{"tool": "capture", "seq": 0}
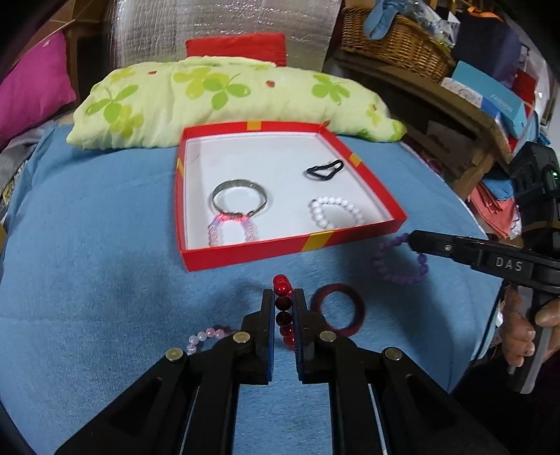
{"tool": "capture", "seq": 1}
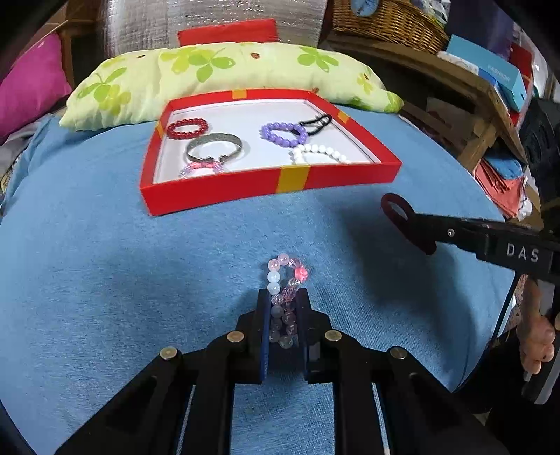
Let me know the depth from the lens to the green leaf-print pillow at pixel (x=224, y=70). 291 millimetres.
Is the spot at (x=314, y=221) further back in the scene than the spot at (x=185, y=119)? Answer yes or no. No.
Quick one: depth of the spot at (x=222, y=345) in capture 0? 74 millimetres.
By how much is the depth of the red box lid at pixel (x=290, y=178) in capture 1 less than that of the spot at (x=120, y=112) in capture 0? 66 millimetres.
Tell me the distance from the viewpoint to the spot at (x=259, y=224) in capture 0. 227 millimetres.
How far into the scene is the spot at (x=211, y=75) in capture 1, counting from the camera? 289 millimetres.
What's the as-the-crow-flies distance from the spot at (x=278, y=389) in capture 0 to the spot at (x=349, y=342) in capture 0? 101 millimetres.
